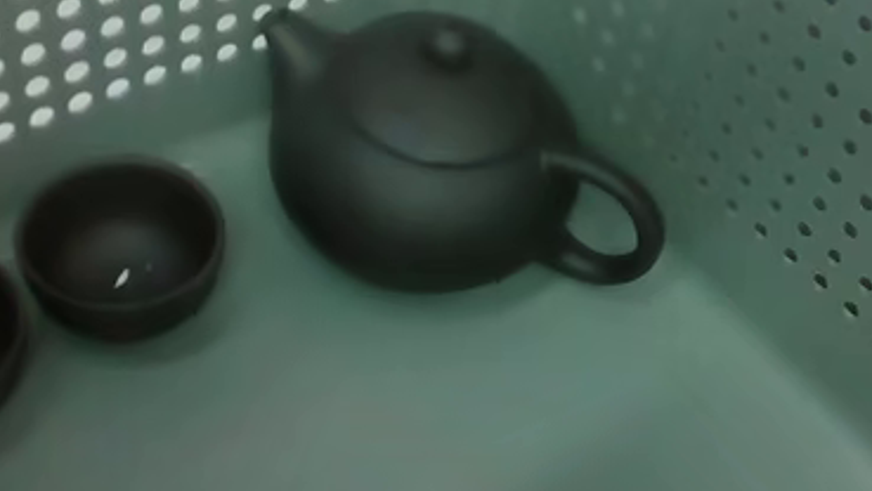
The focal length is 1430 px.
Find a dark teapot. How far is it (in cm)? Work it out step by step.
Location: (426, 173)
Edge pixels: (270, 152), (596, 152)
Size in pixels = 596 - 270 = 326 px
Physical size ≈ 8.3 cm
Distance = focal length * physical size / size in pixels = 1430 * 8.3 / 326 = 36.4 cm
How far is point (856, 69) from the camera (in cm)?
31.8
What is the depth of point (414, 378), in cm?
35.6
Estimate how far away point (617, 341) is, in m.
0.374
